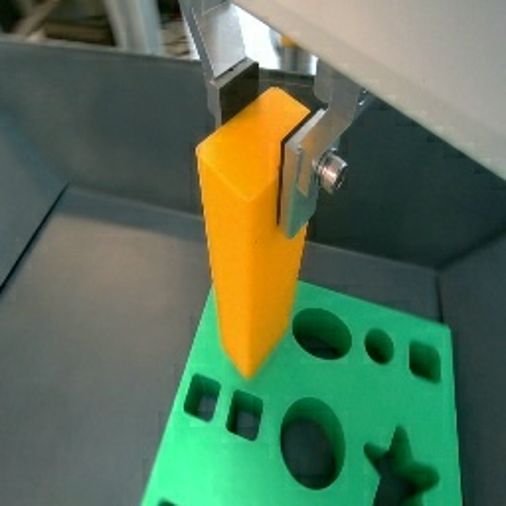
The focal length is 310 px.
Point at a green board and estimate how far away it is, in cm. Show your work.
Pixel: (354, 388)
Edge pixels: (178, 394), (453, 394)
Span in pixels = 453 - 178 = 275 px
Actual span ≈ 23.8 cm
Depth = focal length × actual span / span in pixels = 310 × 23.8 / 275 = 26.8 cm
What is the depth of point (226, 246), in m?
0.143
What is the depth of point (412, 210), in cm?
34.3
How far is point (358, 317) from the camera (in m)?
0.298
